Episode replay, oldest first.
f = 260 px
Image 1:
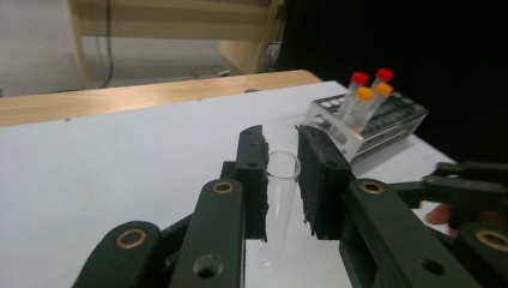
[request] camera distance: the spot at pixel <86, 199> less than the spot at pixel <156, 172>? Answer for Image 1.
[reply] Yes.
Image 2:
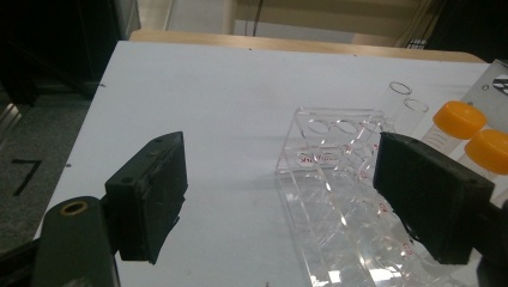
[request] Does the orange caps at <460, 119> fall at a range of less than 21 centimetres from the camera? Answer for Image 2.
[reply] Yes.
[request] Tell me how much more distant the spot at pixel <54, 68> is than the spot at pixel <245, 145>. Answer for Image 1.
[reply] Around 151.5 centimetres.
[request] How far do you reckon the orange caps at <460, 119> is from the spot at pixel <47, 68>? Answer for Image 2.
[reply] Around 146.9 centimetres.
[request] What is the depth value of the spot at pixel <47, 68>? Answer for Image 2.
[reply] Around 114.1 centimetres.
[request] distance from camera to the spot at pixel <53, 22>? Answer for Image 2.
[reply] Around 107.3 centimetres.
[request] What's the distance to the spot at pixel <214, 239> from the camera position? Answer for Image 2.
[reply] Around 19.1 centimetres.
